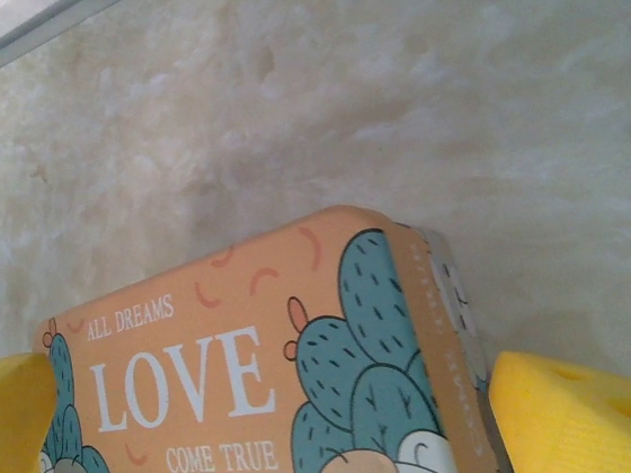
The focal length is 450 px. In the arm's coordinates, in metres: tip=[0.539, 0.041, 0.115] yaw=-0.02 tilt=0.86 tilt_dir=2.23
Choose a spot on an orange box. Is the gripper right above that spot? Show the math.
Orange box: pixel (313, 348)
Spot straight below the gripper: (334, 357)
Offset right in the picture: about -0.006 m
Offset up in the picture: about 0.002 m
Picture right, in the arm's axes = (cos(yaw), sin(yaw)) = (cos(-0.02), sin(-0.02)) = (1.000, -0.020)
Picture up, in the arm's axes = (-sin(yaw), cos(yaw)) = (0.020, 1.000)
Move = offset right * picture right + offset up * picture up = -0.006 * (1.000, -0.020) + 0.002 * (0.020, 1.000) = (-0.006, 0.002) m
New position = tip + move = (0.539, 0.041) + (-0.006, 0.002) = (0.533, 0.043) m
Distance to move = sqrt((-0.006)^2 + 0.002^2) = 0.006 m
Lined up (within 0.02 m)? 0.006 < 0.02, so yes
